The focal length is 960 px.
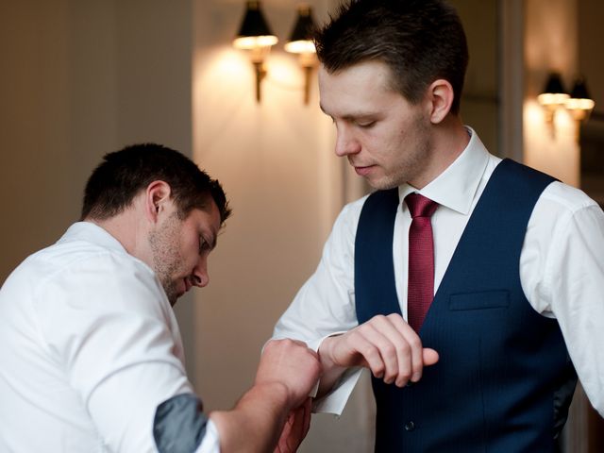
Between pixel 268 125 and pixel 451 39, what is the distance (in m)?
2.54

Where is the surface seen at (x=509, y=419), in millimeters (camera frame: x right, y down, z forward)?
(373, 347, 1730)

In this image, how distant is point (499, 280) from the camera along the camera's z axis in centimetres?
175

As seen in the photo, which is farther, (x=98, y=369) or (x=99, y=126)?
(x=99, y=126)

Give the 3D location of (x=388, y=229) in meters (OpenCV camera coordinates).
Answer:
(0.18, 0.01, 1.97)

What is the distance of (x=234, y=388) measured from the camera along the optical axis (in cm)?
420

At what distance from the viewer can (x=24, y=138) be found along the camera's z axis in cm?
401

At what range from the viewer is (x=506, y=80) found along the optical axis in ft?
19.4

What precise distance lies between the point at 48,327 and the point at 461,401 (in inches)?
31.3

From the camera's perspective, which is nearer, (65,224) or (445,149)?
(445,149)

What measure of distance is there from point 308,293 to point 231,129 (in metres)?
2.22

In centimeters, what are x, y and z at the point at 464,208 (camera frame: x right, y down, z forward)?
(31, -4, 186)

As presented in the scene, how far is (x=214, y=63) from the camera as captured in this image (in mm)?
4078

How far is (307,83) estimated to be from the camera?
4.38m

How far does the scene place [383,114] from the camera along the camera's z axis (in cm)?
177

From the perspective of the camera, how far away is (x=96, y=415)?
4.20 ft

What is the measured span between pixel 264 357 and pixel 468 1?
14.3 feet

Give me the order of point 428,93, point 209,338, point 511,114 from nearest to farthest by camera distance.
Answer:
point 428,93 → point 209,338 → point 511,114

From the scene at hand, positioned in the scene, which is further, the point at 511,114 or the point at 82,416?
the point at 511,114

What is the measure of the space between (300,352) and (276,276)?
9.08 feet

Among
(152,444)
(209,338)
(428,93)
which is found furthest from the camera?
(209,338)

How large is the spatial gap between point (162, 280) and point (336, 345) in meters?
0.36

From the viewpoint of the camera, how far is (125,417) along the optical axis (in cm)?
125
